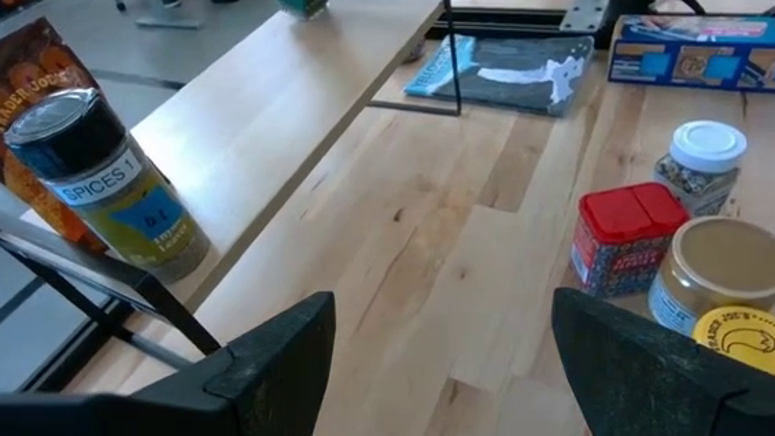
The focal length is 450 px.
Fill the blank with right or left so the sentence is incorrect for the camera view: 'The gripper is not to the ___ of the gold-lidded jar at (729, 262).'
left

Which object has less sideways clearance from the picture's right border, the black-lidded jar at (70, 140) or the gold-lidded jar at (729, 262)?
the gold-lidded jar

If image x increased to the left instead, would the x of the black-lidded jar at (70, 140) minus the x of the white-topped jar at (698, 170) be negative or positive?
positive

If the camera may only move in a straight line, which of the black-lidded jar at (70, 140) or the white-topped jar at (698, 170) is the shorter trip to bump?
the black-lidded jar

Is the white-topped jar at (698, 170) lost if only the right half of the frame is kept?
no

Which is nearer to bumping into the bottom border of the picture: the black-lidded jar at (70, 140) or the gold-lidded jar at (729, 262)?
the gold-lidded jar

